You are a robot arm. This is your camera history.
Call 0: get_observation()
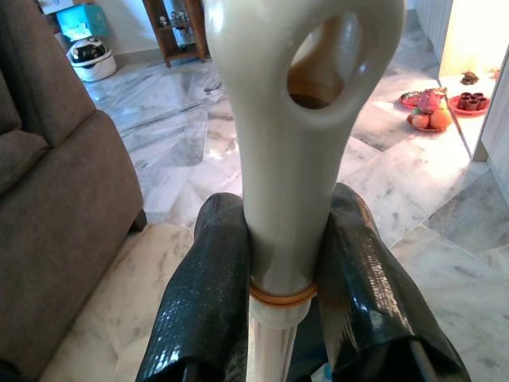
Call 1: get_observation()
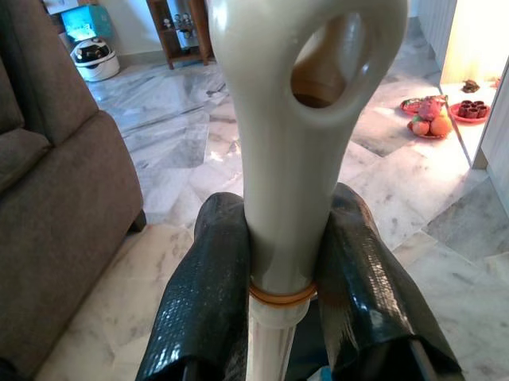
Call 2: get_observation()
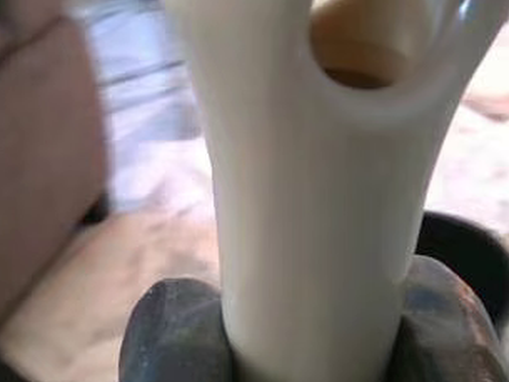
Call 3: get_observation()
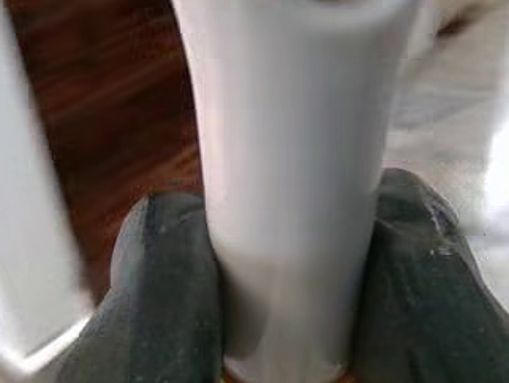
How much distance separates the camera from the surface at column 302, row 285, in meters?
The estimated depth of the surface at column 302, row 285 from the camera is 0.078 meters.
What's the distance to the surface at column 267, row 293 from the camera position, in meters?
From the lens, the surface at column 267, row 293 is about 0.078 meters away.
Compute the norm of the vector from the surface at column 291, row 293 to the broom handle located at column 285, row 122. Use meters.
The real-world distance between the surface at column 291, row 293 and the broom handle located at column 285, row 122 is approximately 0.024 meters.
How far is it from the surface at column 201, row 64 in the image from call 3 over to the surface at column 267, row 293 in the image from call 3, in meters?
Taking depth into account, the surface at column 201, row 64 in the image from call 3 and the surface at column 267, row 293 in the image from call 3 are 0.029 meters apart.
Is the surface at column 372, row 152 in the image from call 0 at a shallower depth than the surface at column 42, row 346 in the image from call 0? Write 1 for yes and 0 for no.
0
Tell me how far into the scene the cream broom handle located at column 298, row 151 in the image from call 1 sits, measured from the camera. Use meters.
The cream broom handle located at column 298, row 151 in the image from call 1 has a depth from the camera of 0.063 meters.
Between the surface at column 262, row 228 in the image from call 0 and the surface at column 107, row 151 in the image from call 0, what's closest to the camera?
Comparing how far the surface at column 262, row 228 in the image from call 0 and the surface at column 107, row 151 in the image from call 0 are from the camera, the nearer is the surface at column 262, row 228 in the image from call 0.
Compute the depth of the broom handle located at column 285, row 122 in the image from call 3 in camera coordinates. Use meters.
The photo places the broom handle located at column 285, row 122 in the image from call 3 at a depth of 0.064 meters.
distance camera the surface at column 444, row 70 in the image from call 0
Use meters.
From where the picture was taken, the surface at column 444, row 70 in the image from call 0 is about 1.464 meters away.
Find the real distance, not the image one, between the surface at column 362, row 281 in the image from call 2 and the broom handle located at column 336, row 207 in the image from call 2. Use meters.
The direct distance between the surface at column 362, row 281 in the image from call 2 and the broom handle located at column 336, row 207 in the image from call 2 works out to 0.010 meters.
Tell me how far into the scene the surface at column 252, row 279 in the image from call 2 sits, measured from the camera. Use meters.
The distance between the camera and the surface at column 252, row 279 in the image from call 2 comes out to 0.071 meters.
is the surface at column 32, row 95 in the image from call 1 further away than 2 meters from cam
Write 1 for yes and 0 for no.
0
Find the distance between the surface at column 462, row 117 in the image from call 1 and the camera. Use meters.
In camera coordinates, the surface at column 462, row 117 in the image from call 1 has a depth of 1.252 meters.
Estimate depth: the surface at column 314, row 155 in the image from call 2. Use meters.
The z-distance from the camera to the surface at column 314, row 155 in the image from call 2 is 0.067 meters.
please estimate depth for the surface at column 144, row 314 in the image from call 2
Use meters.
The surface at column 144, row 314 in the image from call 2 sits 0.091 meters from the camera.
